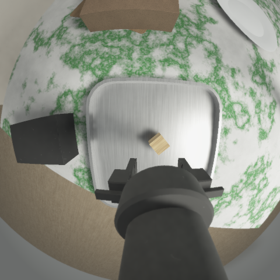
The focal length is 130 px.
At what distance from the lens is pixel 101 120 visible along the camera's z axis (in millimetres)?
229

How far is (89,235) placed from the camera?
1388 millimetres

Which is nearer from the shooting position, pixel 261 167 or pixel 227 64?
pixel 227 64

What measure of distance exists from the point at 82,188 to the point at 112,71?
4.283 ft

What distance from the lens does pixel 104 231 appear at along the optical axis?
135.2cm

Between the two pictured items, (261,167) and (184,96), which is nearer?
(184,96)

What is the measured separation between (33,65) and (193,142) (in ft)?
1.38

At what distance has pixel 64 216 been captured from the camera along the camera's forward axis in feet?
4.32

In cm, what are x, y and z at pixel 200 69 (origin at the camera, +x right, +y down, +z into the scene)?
(11.8, -14.2, 20.7)

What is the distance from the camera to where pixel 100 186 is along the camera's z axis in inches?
10.22

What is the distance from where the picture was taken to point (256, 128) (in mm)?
231

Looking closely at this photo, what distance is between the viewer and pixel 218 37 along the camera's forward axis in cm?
18.4

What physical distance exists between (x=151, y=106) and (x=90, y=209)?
4.862 ft

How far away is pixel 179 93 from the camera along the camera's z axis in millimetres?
216

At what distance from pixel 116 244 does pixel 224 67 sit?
2154 mm

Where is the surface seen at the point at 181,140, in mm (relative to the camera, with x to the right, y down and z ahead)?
(79, 2, 236)
